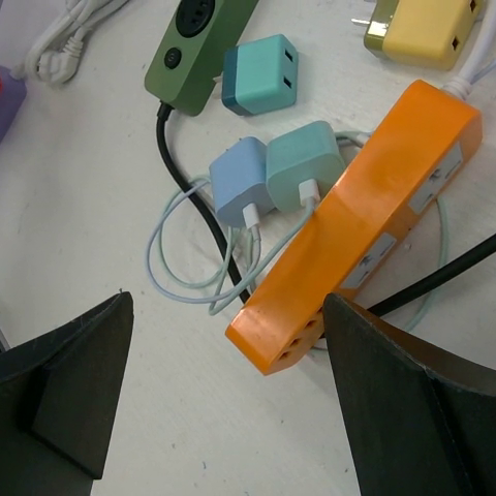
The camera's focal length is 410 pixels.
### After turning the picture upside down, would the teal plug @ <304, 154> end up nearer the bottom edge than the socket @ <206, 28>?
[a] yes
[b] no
b

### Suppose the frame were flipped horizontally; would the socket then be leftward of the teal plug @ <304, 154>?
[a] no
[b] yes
a

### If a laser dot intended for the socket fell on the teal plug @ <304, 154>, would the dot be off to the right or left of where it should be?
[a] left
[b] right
b

